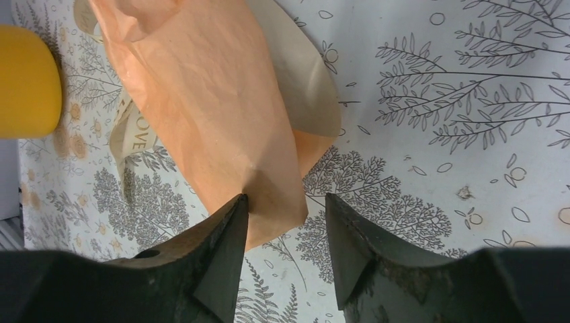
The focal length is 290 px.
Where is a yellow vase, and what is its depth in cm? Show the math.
Location: (30, 84)
Edge pixels: (30, 31), (30, 137)
Span in pixels = 137 − 31 = 106 px
Actual span ≈ 11.3 cm
Depth = focal length × actual span / span in pixels = 290 × 11.3 / 106 = 30.9 cm
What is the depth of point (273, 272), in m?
0.216
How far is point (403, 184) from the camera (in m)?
0.160
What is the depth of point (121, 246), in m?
0.318
